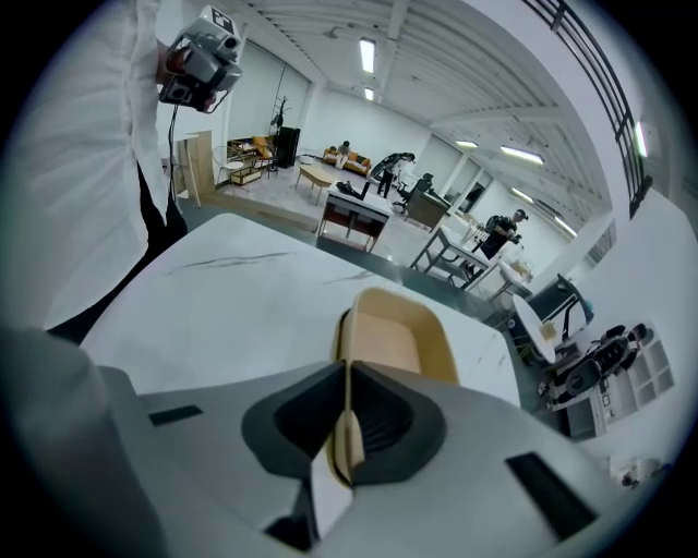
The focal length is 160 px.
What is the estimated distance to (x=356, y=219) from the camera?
167.7 centimetres

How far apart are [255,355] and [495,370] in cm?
41.8

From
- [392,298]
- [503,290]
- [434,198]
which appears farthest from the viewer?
[434,198]

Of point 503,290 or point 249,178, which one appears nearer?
point 503,290

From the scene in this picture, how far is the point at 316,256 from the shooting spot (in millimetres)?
278

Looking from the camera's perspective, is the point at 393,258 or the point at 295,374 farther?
the point at 393,258

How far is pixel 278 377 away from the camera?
0.075 m

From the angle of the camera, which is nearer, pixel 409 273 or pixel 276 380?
pixel 276 380

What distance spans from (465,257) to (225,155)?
3684 mm

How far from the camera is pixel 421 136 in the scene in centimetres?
424.3

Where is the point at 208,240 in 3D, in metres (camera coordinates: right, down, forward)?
(-0.233, -0.062, 0.213)

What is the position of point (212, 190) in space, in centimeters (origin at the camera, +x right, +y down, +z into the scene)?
(-207.5, -131.3, 181.5)

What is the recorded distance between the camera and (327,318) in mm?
210

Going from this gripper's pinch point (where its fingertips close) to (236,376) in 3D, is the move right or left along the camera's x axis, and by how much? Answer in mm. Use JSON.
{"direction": "left", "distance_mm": 108}

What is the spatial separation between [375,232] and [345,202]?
452 millimetres

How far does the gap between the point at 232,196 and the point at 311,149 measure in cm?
454.1

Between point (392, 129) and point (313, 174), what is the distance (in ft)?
13.598

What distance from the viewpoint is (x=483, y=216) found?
527.7 centimetres

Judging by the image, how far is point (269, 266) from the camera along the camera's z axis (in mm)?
229

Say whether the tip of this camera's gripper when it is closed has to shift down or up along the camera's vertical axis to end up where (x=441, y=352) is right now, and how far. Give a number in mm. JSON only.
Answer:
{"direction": "down", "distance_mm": 24}

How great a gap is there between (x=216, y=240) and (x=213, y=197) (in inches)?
100.95

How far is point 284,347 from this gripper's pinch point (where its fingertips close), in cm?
9.5

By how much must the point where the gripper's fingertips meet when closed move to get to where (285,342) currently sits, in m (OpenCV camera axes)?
(-0.069, 0.019, 0.064)

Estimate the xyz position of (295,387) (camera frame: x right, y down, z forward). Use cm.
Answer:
(-2.9, 5.5, 7.2)

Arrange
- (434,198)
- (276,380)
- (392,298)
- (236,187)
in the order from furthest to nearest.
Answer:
(434,198) → (236,187) → (392,298) → (276,380)

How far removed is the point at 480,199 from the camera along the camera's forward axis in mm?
4976

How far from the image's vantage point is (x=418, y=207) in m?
3.343
